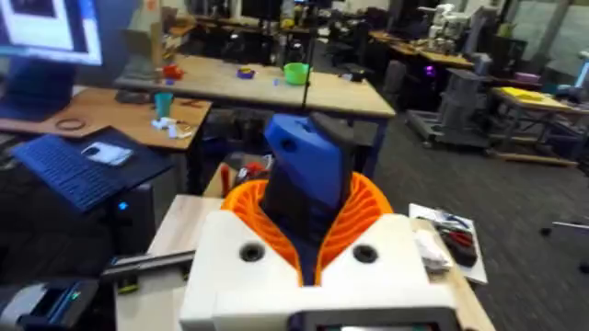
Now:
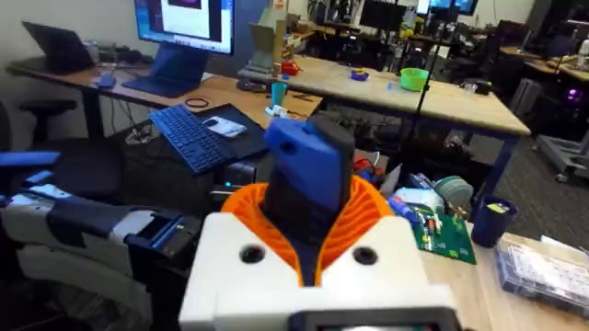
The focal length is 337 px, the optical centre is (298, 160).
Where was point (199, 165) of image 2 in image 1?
[85, 201]
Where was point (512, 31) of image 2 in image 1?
[378, 17]
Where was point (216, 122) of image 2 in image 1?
[98, 150]
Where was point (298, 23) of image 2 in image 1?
[176, 17]
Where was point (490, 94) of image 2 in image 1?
[364, 81]
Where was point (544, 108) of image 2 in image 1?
[409, 86]
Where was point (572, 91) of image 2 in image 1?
[429, 67]
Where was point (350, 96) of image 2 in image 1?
[238, 96]
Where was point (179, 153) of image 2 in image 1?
[59, 191]
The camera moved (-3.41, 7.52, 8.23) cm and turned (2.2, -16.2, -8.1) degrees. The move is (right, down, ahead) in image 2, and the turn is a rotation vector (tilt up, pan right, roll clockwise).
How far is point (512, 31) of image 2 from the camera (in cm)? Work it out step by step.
In image 1: (378, 17)
Lens distortion: small
With the camera's turn undone = (378, 17) rotated by (-2.2, 16.2, 8.1) degrees = (508, 36)
Shift in y = 36 − 31 = 5 px, too small to triangulate
Estimated depth ≈ 598.1 cm
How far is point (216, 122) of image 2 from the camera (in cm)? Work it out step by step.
In image 1: (98, 150)
Lens distortion: small
With the camera's turn undone = (98, 150) rotated by (-2.2, 16.2, 8.1) degrees = (213, 145)
Shift in y = 145 − 122 = 23 px
Pixels from centre = 145 − 160 = -15 px
Depth = (focal length × move down − pixels from centre × move ahead) ÷ shift = (337 × 7.52 − (-15) × 8.23) ÷ 23 = (2534.24 − (-123.45)) ÷ 23 = 2657.69 ÷ 23 = 115.6 cm
